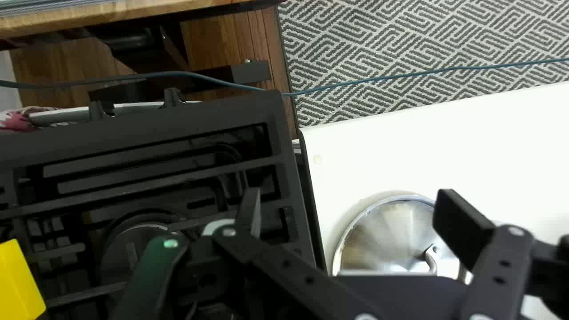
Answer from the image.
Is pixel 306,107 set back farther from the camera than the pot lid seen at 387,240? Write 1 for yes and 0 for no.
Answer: 1
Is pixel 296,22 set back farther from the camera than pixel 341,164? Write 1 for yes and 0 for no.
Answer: 1
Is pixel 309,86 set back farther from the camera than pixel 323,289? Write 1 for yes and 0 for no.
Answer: 1
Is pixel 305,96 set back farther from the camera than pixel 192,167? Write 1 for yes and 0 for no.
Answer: 1
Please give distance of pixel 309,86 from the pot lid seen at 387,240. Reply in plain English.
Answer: Taking depth into account, pixel 309,86 and the pot lid seen at 387,240 are 1033 mm apart.
